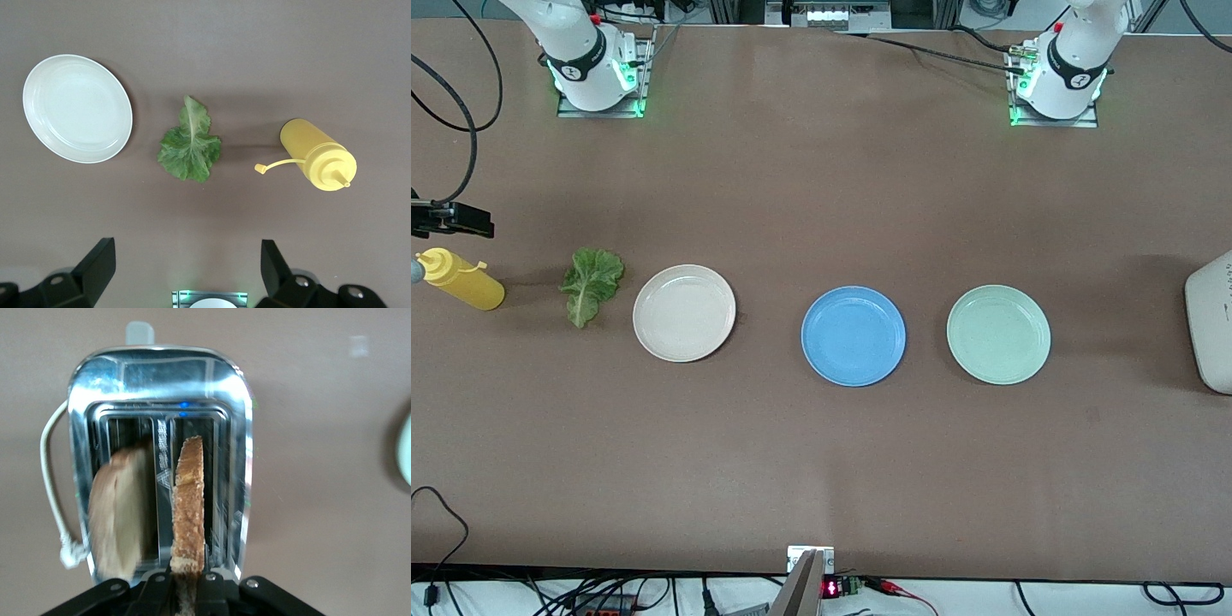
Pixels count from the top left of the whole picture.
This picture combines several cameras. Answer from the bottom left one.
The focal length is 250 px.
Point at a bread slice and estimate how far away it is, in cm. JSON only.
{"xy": [189, 507], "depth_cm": 11.9}
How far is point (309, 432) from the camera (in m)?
0.401
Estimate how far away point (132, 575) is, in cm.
21.4
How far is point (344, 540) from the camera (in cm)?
45.7
